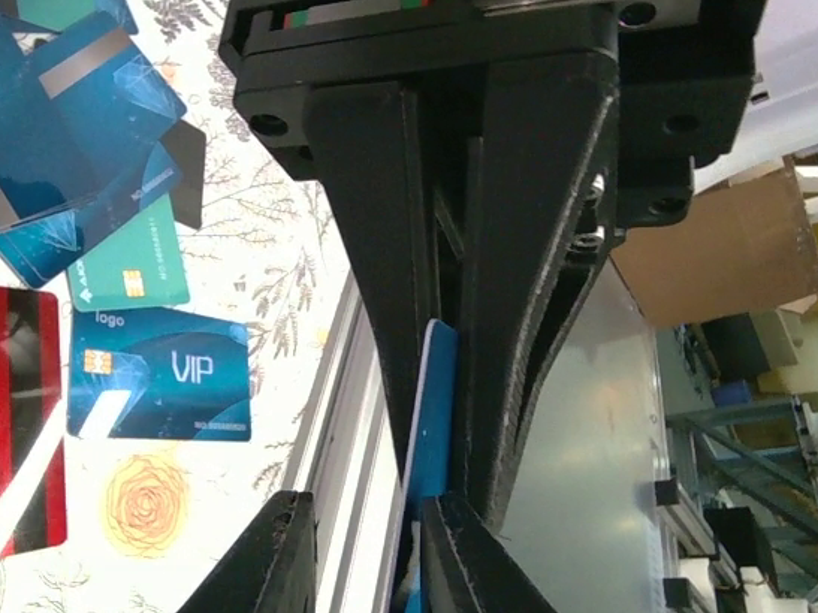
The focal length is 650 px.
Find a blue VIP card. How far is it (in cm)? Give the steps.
Position in the image: (159, 359)
Endpoints: (159, 437), (162, 309)
Apparent span = √((162 − 159)² + (437 − 309)²) = 128 px
Physical span ≈ 5.2 cm
Distance = focal length × physical span ÷ apparent span = 650 × 5.2 ÷ 128 = 26.4 cm
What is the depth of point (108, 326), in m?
0.244
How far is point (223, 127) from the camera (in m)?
0.328
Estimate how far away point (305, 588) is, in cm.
8.6
